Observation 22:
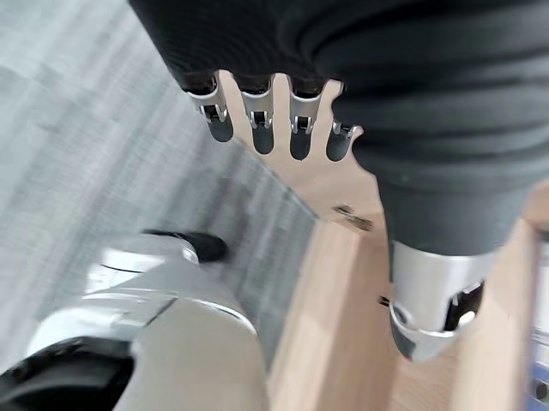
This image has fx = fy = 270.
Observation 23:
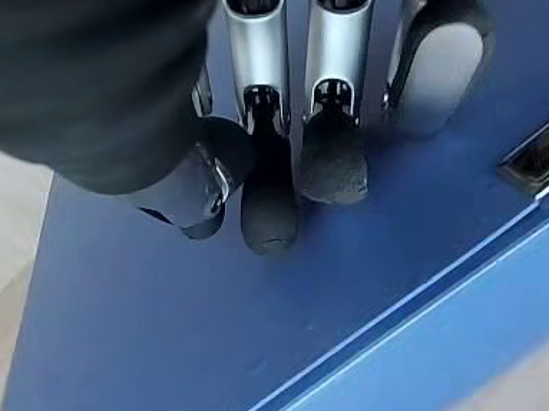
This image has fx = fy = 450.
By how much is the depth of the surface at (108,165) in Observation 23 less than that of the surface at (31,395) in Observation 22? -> 4.4 centimeters
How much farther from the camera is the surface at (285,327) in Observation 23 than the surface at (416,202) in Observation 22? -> 4.8 centimeters
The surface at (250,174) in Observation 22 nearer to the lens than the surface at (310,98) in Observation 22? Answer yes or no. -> no
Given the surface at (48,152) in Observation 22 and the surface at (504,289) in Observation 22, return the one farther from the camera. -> the surface at (48,152) in Observation 22
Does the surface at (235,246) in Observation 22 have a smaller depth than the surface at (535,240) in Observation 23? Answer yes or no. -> no
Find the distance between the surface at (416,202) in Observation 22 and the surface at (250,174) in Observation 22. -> about 61.2 centimeters
